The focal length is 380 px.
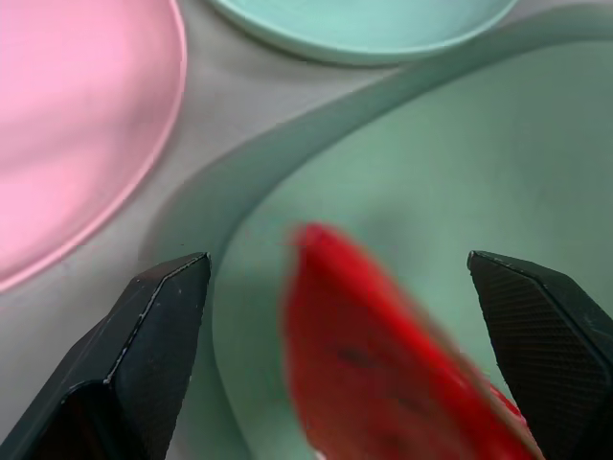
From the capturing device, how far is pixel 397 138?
0.563 ft

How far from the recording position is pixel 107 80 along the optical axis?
161 millimetres

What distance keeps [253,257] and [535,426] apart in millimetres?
100

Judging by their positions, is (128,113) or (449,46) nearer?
(128,113)

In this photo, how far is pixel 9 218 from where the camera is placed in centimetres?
13.9

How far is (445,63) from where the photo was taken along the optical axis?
18.9cm

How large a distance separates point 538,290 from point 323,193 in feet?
0.318

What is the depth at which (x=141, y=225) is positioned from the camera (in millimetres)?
146

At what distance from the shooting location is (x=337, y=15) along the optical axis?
18.9 cm

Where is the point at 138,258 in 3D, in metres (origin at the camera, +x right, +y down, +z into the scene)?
(-0.064, 0.010, 0.143)

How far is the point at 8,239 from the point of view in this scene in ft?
0.447

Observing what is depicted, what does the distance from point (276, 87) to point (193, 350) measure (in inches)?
5.11

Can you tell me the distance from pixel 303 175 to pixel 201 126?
49 mm

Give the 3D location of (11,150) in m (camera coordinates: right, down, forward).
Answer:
(-0.118, -0.032, 0.149)

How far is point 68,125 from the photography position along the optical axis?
0.154 meters

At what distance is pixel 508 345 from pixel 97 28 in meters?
0.201

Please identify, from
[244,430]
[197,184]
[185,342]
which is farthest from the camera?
[197,184]

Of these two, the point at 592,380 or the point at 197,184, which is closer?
the point at 592,380

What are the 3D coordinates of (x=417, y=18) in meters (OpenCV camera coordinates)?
(0.057, -0.111, 0.194)

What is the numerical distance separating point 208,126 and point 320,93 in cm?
5.5

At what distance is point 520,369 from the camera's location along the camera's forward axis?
0.079 meters

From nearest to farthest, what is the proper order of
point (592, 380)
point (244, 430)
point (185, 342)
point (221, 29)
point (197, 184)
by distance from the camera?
point (592, 380)
point (185, 342)
point (244, 430)
point (197, 184)
point (221, 29)

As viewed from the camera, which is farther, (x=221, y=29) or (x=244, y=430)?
(x=221, y=29)
